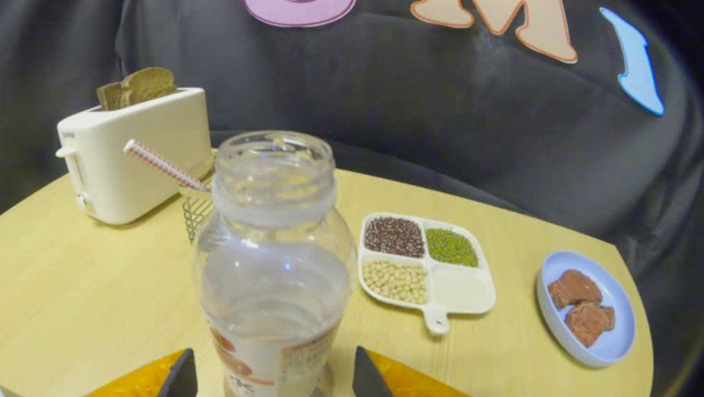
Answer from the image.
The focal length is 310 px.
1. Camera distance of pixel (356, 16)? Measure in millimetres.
I'd say 537 millimeters.
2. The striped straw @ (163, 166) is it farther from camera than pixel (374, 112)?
no
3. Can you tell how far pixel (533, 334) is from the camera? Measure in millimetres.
Maybe 254 millimeters.
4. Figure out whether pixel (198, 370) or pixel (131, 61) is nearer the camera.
Should be pixel (198, 370).
